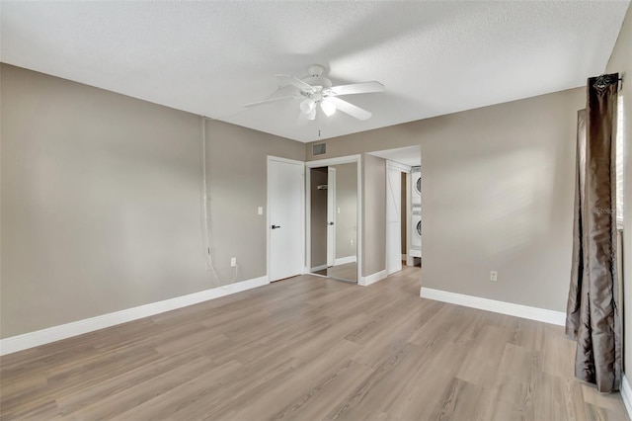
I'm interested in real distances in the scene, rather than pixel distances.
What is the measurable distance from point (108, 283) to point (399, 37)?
138 inches

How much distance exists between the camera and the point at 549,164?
301 cm

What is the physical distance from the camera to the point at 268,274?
461 cm

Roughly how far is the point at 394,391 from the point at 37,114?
3.74 m

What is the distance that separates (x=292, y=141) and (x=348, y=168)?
3.53 ft

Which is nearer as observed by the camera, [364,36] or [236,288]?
[364,36]

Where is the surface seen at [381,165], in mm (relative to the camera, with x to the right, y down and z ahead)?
(1136, -777, 4945)

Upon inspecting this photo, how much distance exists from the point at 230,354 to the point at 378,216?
10.5ft

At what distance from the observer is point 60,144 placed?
8.81ft

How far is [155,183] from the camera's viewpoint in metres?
3.33

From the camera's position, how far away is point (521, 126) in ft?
10.4

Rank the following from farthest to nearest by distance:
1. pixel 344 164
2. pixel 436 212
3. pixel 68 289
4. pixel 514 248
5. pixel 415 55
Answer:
pixel 344 164, pixel 436 212, pixel 514 248, pixel 68 289, pixel 415 55

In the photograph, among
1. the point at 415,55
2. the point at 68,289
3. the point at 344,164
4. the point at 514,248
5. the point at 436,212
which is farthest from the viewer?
the point at 344,164

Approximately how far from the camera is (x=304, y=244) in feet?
17.2

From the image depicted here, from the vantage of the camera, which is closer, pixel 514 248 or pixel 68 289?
pixel 68 289

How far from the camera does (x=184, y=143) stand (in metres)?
3.59

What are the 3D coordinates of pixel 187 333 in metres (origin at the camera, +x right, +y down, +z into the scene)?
(-1.28, 1.22, 2.83)

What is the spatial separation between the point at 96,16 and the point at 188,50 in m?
0.56

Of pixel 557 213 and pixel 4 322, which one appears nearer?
pixel 4 322

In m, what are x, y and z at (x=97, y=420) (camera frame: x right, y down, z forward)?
(-1.29, 1.23, 1.68)

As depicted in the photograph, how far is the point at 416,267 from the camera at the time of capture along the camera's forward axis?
5.83 metres

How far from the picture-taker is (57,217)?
2.66 m

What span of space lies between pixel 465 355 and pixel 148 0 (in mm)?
3387
